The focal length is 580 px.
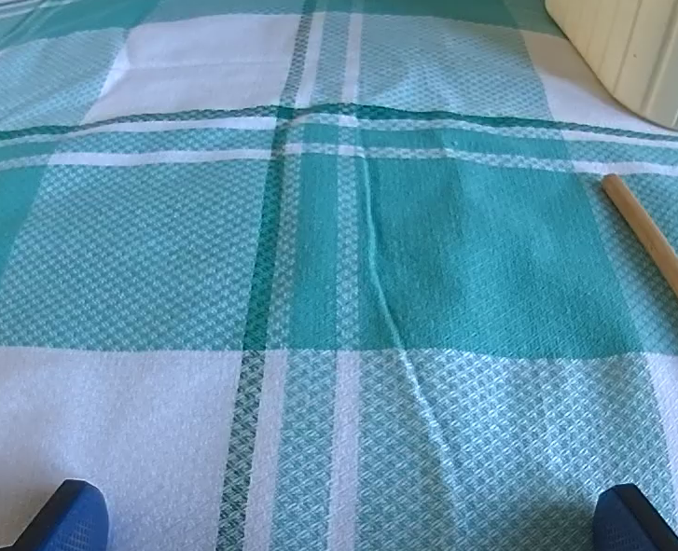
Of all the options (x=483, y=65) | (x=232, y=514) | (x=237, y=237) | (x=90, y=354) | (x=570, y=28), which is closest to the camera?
(x=232, y=514)

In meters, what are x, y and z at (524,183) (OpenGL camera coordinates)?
(0.056, 0.029, -0.169)

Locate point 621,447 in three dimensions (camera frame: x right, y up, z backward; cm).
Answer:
(6.3, -3.7, -11.3)

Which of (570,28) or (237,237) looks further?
(570,28)

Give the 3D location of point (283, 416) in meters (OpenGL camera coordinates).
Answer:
(-0.012, -0.030, -0.120)

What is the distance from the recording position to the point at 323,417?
0.393 ft

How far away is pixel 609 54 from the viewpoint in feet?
0.67

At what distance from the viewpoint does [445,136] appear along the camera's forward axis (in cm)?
18.3

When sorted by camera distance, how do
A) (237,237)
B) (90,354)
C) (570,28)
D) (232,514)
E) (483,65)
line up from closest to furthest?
1. (232,514)
2. (90,354)
3. (237,237)
4. (483,65)
5. (570,28)

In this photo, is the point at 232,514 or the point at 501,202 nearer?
the point at 232,514

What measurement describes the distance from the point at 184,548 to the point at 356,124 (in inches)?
5.49

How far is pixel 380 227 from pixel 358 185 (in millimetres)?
19

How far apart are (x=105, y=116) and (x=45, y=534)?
0.524 ft

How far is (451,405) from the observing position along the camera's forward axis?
121 mm

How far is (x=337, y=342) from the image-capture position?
5.20 inches

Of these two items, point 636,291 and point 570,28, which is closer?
point 636,291

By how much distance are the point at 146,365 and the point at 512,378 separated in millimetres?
85

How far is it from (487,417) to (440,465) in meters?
0.02

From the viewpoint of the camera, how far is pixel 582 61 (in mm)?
225

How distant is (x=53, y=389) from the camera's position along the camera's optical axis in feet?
0.41

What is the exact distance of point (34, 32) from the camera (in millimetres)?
262

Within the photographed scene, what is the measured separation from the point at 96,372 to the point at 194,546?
0.163 feet

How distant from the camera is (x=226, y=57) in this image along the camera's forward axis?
22.1 cm
